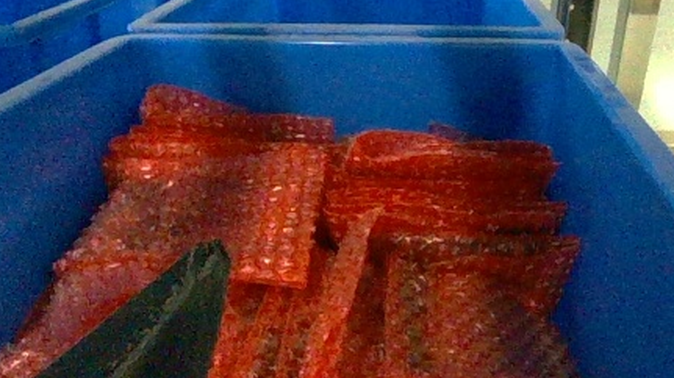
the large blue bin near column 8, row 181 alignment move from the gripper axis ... 22.6 cm to the left, 11.8 cm down
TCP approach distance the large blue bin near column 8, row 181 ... 18.7 cm
